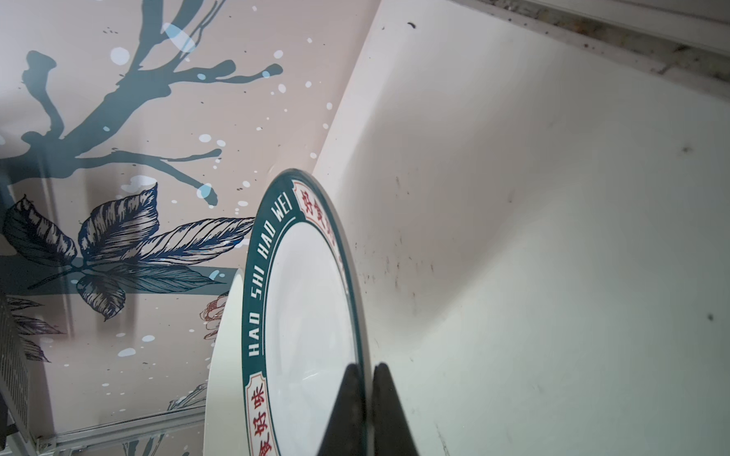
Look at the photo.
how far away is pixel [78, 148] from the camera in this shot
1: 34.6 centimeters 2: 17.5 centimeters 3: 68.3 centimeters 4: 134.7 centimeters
1
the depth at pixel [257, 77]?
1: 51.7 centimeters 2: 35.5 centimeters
2
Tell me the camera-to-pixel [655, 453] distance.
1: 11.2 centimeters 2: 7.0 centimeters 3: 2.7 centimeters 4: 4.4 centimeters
1
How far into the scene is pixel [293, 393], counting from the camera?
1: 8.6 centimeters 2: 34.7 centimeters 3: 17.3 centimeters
3
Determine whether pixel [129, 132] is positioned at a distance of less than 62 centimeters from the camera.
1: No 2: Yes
2
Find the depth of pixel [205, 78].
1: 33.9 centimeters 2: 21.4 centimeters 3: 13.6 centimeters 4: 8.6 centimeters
1
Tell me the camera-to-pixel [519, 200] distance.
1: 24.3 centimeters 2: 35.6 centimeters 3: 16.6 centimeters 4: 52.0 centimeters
3
